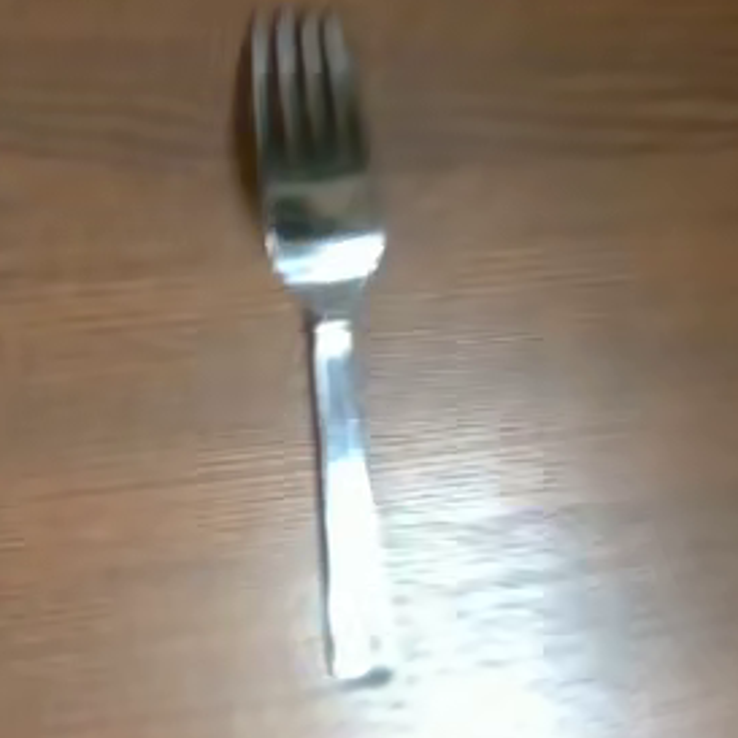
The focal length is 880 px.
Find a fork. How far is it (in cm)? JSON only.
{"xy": [325, 236], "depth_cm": 20.4}
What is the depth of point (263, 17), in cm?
19.8
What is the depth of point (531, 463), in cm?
25.1
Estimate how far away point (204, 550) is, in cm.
24.1
